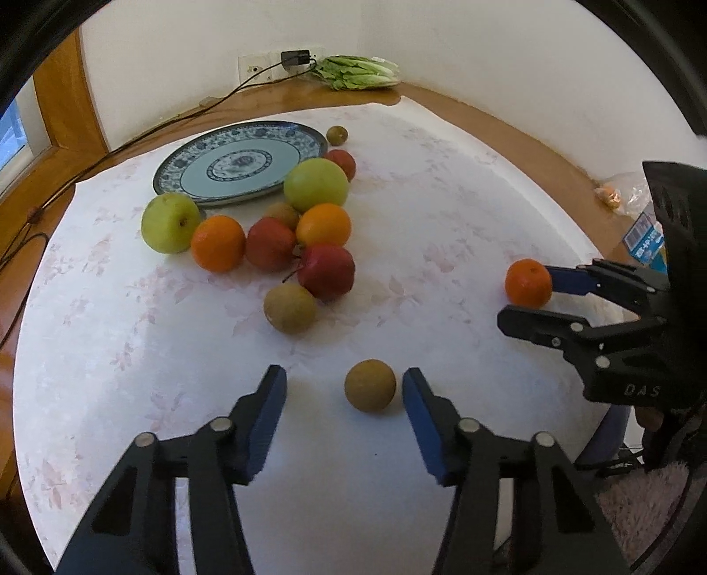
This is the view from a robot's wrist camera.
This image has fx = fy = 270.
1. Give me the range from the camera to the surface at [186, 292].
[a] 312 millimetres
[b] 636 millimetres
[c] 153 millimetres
[c] 153 millimetres
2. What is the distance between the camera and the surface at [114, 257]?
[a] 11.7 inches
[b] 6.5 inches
[b] 6.5 inches
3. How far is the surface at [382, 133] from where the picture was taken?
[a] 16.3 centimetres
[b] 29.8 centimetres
[b] 29.8 centimetres
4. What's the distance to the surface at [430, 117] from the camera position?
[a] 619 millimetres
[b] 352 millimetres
[b] 352 millimetres
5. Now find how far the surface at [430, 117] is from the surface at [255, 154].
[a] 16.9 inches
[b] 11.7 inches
[b] 11.7 inches
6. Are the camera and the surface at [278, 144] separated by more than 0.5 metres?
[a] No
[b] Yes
[a] No
